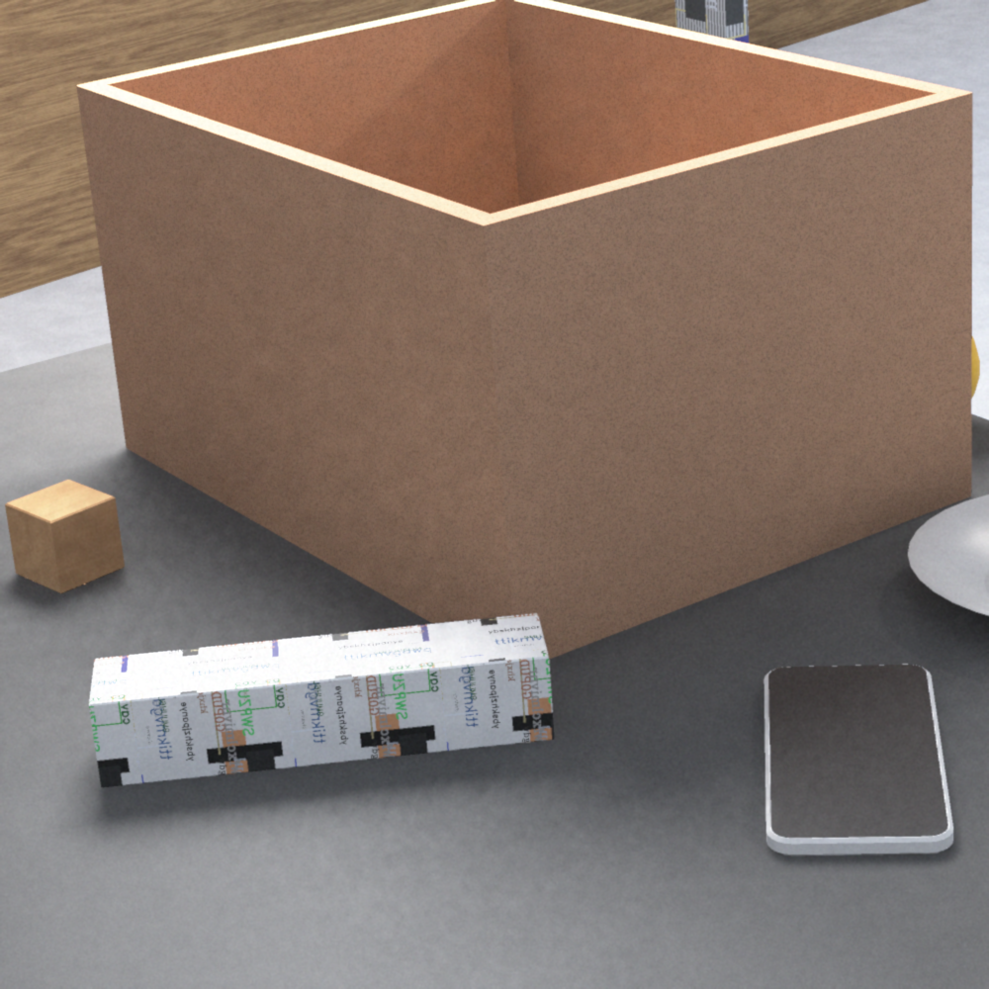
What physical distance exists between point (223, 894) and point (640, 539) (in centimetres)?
29.7

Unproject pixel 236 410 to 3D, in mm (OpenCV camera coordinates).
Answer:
(-139, -45, 1362)

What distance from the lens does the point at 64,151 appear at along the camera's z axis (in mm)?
4078

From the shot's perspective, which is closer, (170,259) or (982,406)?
(170,259)

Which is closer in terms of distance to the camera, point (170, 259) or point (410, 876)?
point (410, 876)

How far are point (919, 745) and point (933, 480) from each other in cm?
27.2

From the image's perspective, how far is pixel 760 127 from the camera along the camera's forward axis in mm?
1385

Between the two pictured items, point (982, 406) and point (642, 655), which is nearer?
point (642, 655)

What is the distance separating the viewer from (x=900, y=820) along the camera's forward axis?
1.03 metres

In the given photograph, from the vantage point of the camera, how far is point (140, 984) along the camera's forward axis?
969 mm

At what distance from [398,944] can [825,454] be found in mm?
405

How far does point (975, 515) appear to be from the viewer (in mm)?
1281

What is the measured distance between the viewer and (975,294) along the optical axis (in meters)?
3.74

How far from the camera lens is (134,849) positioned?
106.5cm

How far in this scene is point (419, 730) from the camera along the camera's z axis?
1.12 metres

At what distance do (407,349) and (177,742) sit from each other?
0.720 feet

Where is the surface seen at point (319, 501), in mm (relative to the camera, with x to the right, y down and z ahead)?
(-91, 4, 1311)
